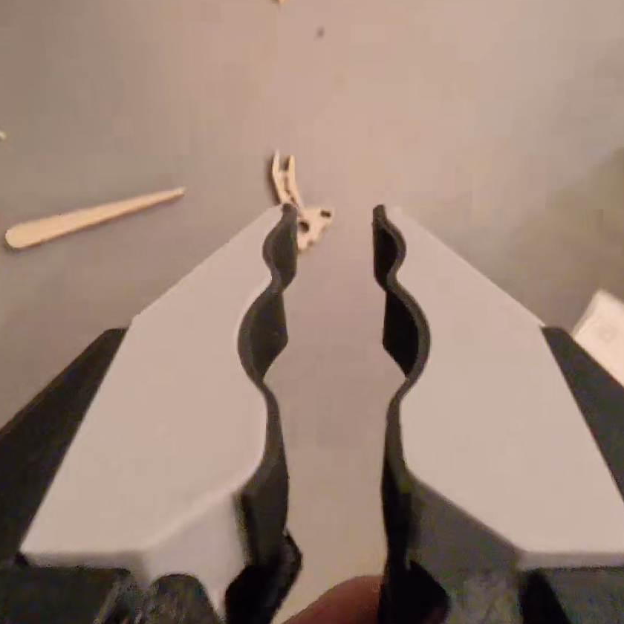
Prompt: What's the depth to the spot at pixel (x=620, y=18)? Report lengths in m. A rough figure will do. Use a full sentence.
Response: Measured from the camera, the spot at pixel (x=620, y=18) is 0.26 meters away.

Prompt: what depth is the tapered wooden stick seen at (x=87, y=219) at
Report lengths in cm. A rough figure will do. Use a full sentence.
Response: Measured from the camera, the tapered wooden stick seen at (x=87, y=219) is 19 centimeters away.

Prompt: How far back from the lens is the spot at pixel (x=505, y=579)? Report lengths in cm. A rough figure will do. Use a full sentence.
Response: From the viewpoint of this photo, the spot at pixel (x=505, y=579) is 6 centimeters away.

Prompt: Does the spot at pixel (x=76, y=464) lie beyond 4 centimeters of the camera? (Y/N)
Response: Y

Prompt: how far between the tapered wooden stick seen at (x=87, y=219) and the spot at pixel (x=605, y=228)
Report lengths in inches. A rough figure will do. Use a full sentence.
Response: The direct distance between the tapered wooden stick seen at (x=87, y=219) and the spot at pixel (x=605, y=228) works out to 8 inches.

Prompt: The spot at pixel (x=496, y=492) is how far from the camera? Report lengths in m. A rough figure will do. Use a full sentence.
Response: In this image, the depth of the spot at pixel (x=496, y=492) is roughly 0.07 meters.

